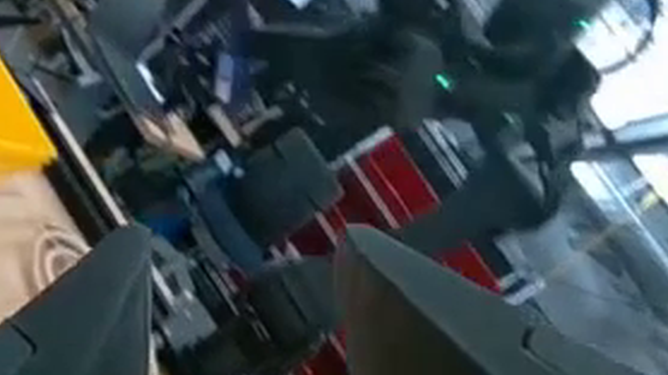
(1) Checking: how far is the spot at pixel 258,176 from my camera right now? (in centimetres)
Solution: 433.7 centimetres.
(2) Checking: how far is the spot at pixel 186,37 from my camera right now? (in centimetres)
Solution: 259.5 centimetres.
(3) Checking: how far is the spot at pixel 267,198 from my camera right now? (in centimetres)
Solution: 432.2 centimetres.
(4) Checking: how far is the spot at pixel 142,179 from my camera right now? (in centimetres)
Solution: 227.4 centimetres.
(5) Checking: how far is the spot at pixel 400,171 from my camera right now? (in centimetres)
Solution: 455.1 centimetres.
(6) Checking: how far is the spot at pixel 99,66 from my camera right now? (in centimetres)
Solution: 191.3 centimetres.
